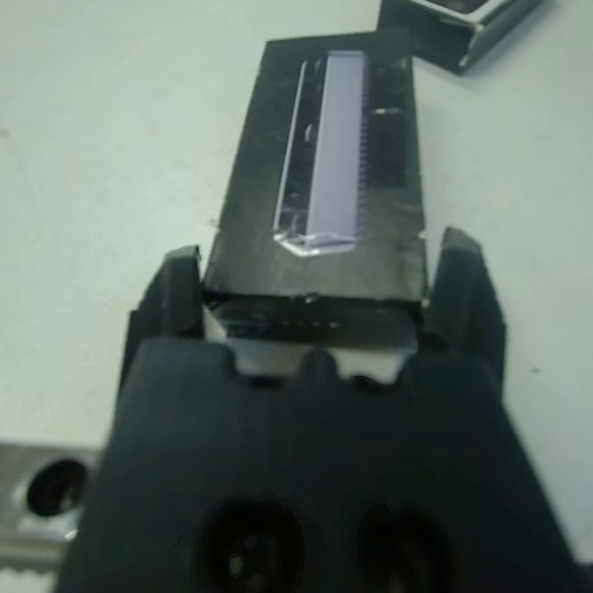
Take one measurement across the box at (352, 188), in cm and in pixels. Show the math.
Physical size ≈ 5.1 cm
Edges: (228, 188), (420, 188)
Size in pixels = 420 - 228 = 192 px
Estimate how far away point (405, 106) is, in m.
0.117
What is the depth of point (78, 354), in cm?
11.5
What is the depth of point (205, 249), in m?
0.132
